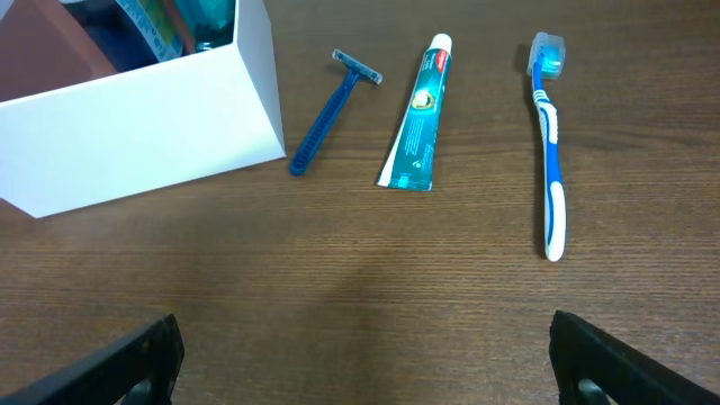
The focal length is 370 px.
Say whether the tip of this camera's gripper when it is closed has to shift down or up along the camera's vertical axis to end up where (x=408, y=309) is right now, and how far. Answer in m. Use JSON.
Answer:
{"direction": "down", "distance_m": 0.024}

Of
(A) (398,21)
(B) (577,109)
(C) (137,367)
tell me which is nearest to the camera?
(C) (137,367)

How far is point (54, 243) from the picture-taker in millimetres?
256

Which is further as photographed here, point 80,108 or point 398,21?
point 398,21

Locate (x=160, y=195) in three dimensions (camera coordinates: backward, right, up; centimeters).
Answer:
(-26.8, -14.5, 0.4)

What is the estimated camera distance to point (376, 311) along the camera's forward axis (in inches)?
7.83

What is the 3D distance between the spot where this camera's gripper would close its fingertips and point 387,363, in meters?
0.101

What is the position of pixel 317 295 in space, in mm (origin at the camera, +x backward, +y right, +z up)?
(-208, -22, -54)

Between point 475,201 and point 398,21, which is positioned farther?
point 398,21

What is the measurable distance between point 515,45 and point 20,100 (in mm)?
344

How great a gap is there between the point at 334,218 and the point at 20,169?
0.660 feet

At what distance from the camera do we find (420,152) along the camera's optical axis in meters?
0.241

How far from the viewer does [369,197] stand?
24.1 centimetres

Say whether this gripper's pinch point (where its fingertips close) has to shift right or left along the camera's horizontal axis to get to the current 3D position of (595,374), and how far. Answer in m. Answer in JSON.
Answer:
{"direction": "right", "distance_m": 0.051}

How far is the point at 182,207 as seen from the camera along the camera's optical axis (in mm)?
259

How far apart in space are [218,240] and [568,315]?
20.6cm

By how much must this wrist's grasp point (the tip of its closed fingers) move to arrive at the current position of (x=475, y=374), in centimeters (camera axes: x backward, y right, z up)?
(-8.0, 5.7, -4.9)

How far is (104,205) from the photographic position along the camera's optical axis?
0.270 meters

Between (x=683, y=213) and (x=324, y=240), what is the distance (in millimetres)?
208

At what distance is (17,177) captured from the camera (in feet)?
0.768

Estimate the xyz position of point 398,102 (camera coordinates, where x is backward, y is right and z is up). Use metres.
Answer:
(-0.289, 0.033, 0.078)

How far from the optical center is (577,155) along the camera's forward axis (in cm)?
23.7

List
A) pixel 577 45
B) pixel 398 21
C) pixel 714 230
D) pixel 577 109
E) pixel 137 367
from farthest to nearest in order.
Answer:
pixel 398 21 → pixel 577 45 → pixel 577 109 → pixel 714 230 → pixel 137 367

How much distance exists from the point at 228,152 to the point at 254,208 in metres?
0.044

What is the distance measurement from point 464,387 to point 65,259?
26.5 cm

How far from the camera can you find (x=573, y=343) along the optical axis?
84 millimetres

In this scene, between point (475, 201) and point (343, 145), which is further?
point (343, 145)
